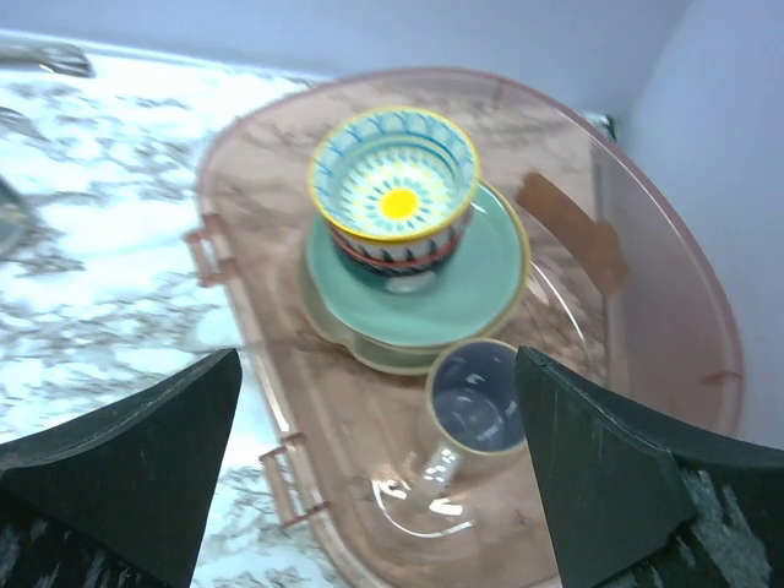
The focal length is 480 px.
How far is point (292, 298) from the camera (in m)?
0.501
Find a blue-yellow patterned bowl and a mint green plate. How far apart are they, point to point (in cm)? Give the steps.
Blue-yellow patterned bowl: at (392, 184), depth: about 39.5 cm
Mint green plate: at (478, 295), depth: about 42.8 cm
Offset across the image: about 11.9 cm
Depth offset = 42.8 - 39.5 = 3.3 cm
Straight-line distance = sqrt(offset across the image^2 + depth offset^2) = sqrt(11.9^2 + 3.3^2) = 12.3 cm
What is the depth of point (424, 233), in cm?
32.5
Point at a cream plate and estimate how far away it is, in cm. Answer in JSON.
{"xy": [321, 312], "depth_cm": 44.9}
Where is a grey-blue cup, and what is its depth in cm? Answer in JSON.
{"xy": [478, 397], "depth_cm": 44.1}
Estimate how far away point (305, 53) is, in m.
0.639
